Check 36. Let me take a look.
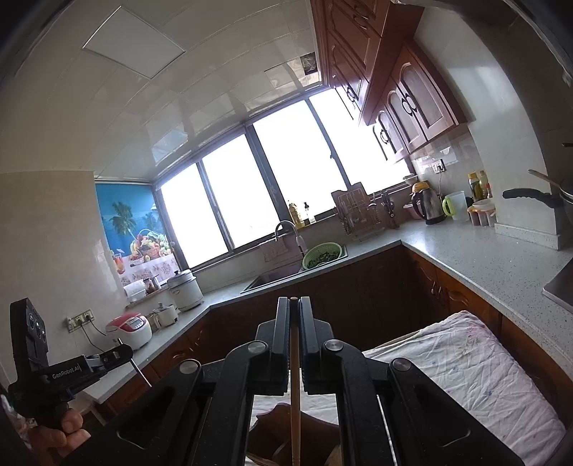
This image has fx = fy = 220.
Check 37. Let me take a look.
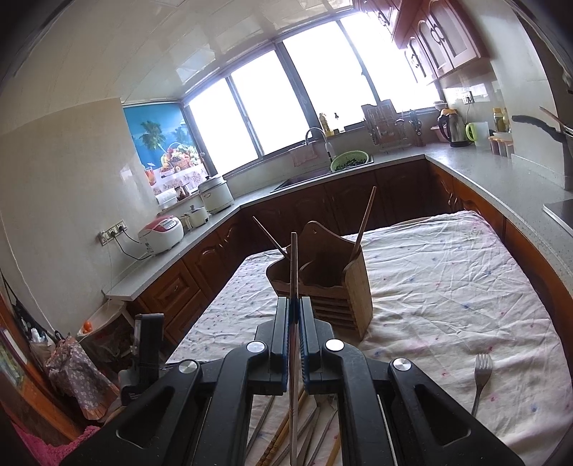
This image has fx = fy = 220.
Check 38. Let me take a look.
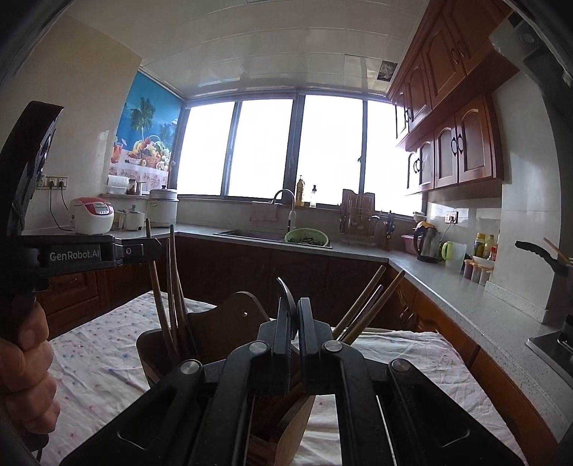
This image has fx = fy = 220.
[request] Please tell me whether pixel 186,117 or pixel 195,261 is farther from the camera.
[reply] pixel 186,117
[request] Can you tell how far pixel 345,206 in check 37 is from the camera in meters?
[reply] 1.46 m
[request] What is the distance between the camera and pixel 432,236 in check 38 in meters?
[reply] 1.20 m
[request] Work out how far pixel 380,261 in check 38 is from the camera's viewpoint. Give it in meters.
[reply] 1.22 m
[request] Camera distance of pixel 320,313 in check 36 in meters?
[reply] 1.40 m
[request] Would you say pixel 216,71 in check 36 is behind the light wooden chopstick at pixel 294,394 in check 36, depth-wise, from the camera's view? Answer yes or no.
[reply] yes
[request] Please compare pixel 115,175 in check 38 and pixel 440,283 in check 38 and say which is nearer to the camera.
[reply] pixel 440,283 in check 38
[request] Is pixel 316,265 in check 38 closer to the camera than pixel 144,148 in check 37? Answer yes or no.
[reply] yes
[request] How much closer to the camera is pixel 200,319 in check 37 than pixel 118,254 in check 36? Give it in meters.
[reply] 0.99 m
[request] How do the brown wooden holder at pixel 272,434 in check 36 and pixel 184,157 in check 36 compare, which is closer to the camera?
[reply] the brown wooden holder at pixel 272,434 in check 36
